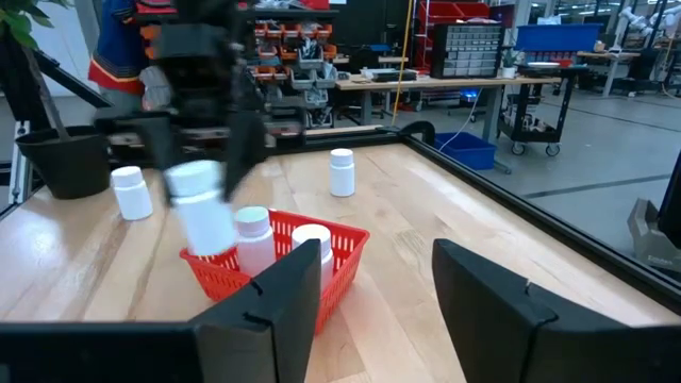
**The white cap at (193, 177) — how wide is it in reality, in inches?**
Best guess: 1.5 inches.

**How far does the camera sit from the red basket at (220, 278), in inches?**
I'd estimate 11.6 inches.

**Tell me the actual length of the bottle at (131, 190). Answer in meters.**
Maybe 0.074 meters.

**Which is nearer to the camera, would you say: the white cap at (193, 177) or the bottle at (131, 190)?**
That's the white cap.

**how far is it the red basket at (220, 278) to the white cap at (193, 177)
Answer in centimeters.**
I get 9.3 centimeters.

